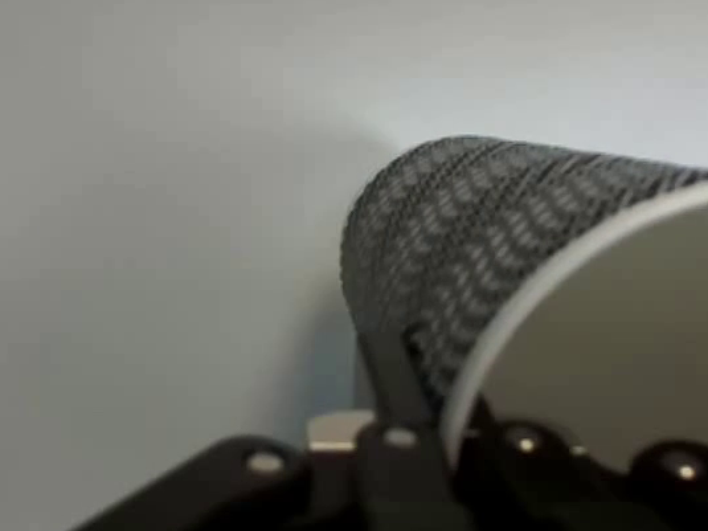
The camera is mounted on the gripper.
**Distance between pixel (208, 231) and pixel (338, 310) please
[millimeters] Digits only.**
46

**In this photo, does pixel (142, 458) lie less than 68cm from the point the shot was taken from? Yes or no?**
yes

